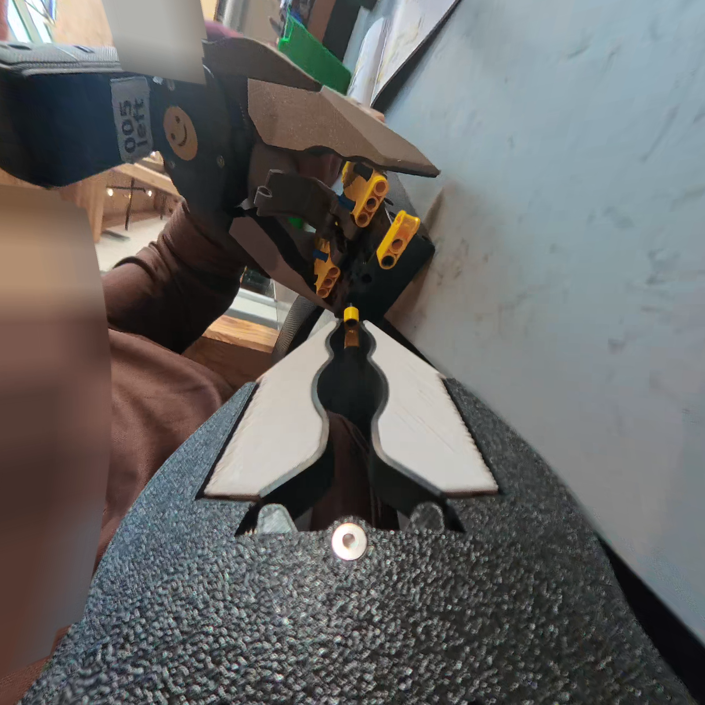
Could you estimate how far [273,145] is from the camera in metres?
0.153

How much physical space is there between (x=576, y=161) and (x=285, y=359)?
10.6 centimetres

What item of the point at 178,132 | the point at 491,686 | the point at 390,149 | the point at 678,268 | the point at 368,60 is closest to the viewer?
the point at 491,686

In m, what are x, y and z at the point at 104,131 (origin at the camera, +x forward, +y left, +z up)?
(0.141, 0.118, 0.105)

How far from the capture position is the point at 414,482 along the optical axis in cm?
6.5

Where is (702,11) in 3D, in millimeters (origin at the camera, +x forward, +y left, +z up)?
(66, -78, 76)

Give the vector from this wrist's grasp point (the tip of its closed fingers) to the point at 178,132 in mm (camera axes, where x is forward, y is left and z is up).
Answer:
(18, 100, 113)

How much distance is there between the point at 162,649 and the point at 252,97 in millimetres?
198

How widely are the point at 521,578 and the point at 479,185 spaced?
0.128m

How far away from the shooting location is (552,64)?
0.101 m

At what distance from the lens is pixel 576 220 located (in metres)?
0.079

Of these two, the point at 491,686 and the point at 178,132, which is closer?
the point at 491,686

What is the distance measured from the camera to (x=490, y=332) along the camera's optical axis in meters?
0.096

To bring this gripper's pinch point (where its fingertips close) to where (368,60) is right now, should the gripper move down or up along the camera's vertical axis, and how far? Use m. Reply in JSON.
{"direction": "up", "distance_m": 0.278}

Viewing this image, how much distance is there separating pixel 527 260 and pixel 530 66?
0.082 metres

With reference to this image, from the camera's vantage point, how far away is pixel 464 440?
0.076 meters

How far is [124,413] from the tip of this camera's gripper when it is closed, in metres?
0.224

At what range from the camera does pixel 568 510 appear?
6.0 cm

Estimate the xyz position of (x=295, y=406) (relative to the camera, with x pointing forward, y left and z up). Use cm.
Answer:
(8.6, 1.7, -1.6)

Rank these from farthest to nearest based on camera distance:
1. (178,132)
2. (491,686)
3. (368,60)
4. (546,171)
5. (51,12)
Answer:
(51,12) → (368,60) → (178,132) → (546,171) → (491,686)

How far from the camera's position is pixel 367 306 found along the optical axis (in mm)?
152

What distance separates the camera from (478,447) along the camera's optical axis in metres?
0.074

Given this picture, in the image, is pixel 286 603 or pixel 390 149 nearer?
pixel 286 603

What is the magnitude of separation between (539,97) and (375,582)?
150mm

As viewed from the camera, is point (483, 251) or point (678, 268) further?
point (483, 251)

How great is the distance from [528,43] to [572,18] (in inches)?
0.75

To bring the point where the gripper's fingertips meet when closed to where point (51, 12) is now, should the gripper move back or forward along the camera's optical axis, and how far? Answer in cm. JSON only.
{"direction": "forward", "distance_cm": 346.6}
